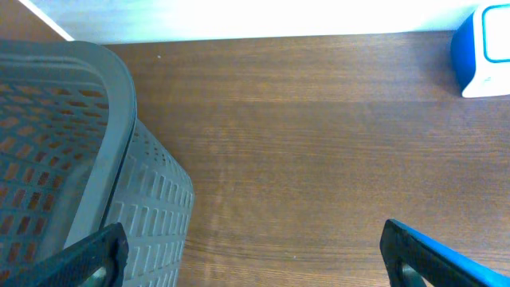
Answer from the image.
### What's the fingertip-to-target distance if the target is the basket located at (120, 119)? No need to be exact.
135 mm

